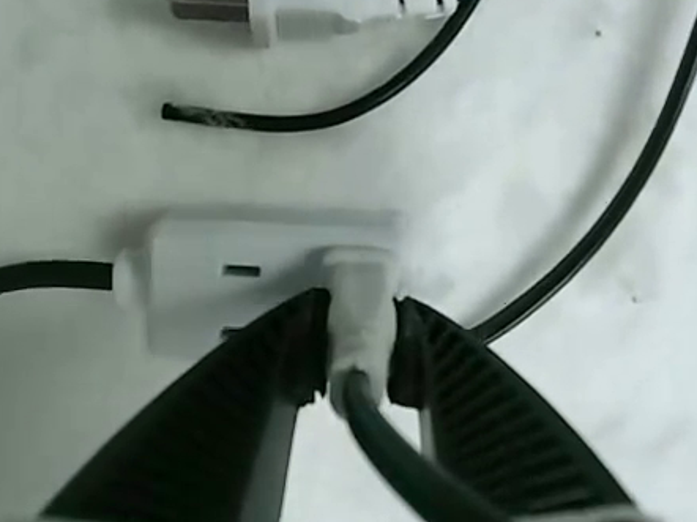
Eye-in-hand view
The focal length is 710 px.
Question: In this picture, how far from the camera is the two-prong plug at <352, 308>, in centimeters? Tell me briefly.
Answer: 12.9 centimeters, roughly.

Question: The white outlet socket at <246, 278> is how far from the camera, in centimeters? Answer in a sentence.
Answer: That's 14.4 centimeters.

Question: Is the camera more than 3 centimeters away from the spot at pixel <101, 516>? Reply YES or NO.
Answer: YES

